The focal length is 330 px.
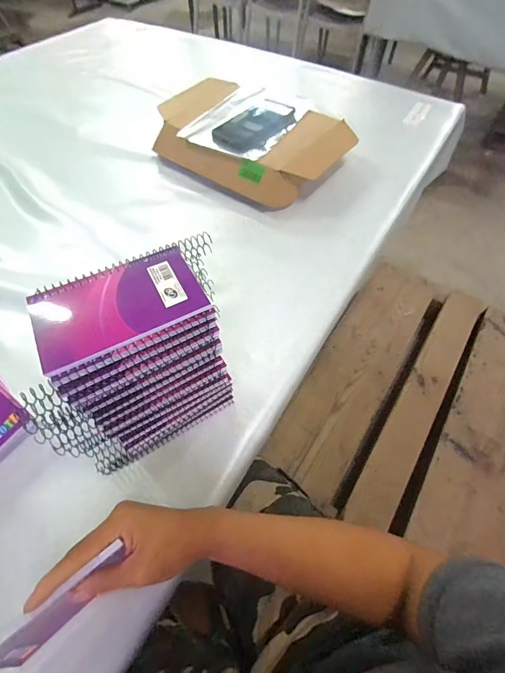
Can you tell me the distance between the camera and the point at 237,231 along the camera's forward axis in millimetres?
602

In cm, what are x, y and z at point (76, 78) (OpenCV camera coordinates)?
(-45.4, -66.8, 86.2)

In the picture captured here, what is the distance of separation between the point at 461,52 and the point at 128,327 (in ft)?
8.86

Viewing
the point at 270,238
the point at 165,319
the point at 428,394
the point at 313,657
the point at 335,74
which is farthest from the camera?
the point at 428,394

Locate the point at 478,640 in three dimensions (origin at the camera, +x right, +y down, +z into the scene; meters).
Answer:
(0.143, 0.193, 0.212)

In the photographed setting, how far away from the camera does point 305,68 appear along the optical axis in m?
0.95

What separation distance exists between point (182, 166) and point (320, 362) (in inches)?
28.58

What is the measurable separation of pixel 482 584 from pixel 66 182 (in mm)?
854

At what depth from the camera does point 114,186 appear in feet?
2.21

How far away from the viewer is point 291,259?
0.57m

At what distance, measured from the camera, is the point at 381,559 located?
0.29 m

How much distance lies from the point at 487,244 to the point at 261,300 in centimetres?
185.4

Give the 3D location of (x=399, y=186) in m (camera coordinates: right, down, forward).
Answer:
(0.281, -0.287, 0.638)

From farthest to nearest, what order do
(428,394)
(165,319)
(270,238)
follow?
(428,394) → (270,238) → (165,319)

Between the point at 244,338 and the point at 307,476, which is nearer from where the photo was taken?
the point at 244,338

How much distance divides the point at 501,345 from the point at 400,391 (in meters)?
0.42

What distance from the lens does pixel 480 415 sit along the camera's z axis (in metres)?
1.05

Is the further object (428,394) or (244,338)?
(428,394)

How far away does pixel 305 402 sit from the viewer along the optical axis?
1.06m

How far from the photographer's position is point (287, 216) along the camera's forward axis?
2.003 feet

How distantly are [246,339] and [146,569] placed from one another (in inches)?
11.02

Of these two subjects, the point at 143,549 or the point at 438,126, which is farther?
the point at 438,126

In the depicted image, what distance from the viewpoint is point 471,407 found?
3.471ft
